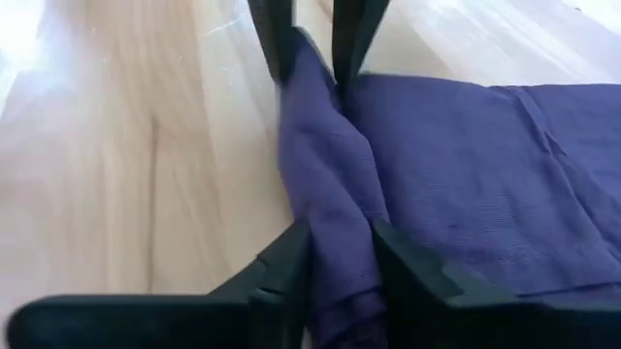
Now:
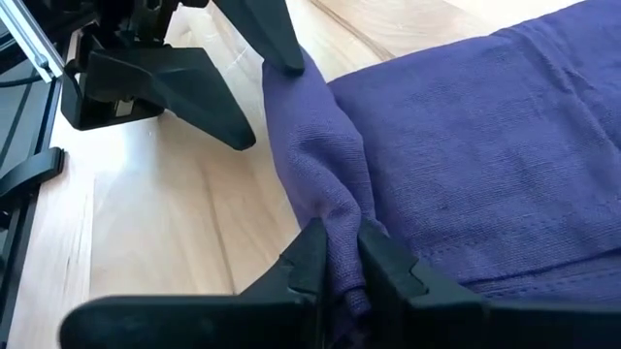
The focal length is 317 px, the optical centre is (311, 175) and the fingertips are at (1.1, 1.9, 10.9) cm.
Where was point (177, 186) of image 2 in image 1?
[116, 127]
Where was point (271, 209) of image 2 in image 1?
[217, 182]
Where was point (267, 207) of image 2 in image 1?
[213, 179]
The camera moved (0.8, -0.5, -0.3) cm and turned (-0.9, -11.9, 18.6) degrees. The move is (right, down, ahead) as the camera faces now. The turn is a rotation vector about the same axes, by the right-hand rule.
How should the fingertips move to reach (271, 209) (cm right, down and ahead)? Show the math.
Match in image 1: (217, 182)
Lens distortion: small
With the camera's turn undone = (217, 182) rotated by (0.9, 11.9, -18.6) degrees = (290, 195)
Parallax in x = 290 - 271 = 19 px
Pixels from centre = 290 - 311 = -21 px
Depth = (focal length * move right - pixels from centre * move ahead) / parallax = (317 * 0.8 - (-21) * (-0.3)) / 19 = (253.6 - 6.3) / 19 = 247.3 / 19 = 13.0 cm
Right of the camera = (x - centre x) * depth / focal length = (271 - 311) * 13.0 / 317 = -1.6 cm
Down from the camera = (y - centre y) * depth / focal length = (209 - 175) * 13.0 / 317 = 1.4 cm
Offset = (right, down, depth) - fingertips = (-1.6, 1.4, 13.0) - (1.1, 1.9, 10.9) = (-2.7, -0.5, 2.1) cm
Between the fingers? no
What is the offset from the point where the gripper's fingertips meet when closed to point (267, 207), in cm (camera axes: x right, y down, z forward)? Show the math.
Match in image 1: (213, 179)
Lens distortion: small
With the camera's turn undone = (213, 179) rotated by (0.9, 11.9, -18.6) degrees = (286, 193)
Parallax in x = 286 - 267 = 19 px
Pixels from centre = 286 - 311 = -25 px
Depth = (focal length * move right - pixels from centre * move ahead) / parallax = (317 * 0.8 - (-25) * (-0.3)) / 19 = (253.6 - 7.5) / 19 = 246.1 / 19 = 13.0 cm
Right of the camera = (x - centre x) * depth / focal length = (267 - 311) * 13.0 / 317 = -1.8 cm
Down from the camera = (y - centre y) * depth / focal length = (207 - 175) * 13.0 / 317 = 1.3 cm
Offset = (right, down, depth) - fingertips = (-1.8, 1.3, 13.0) - (1.1, 1.9, 10.9) = (-2.9, -0.6, 2.1) cm
Between the fingers? no
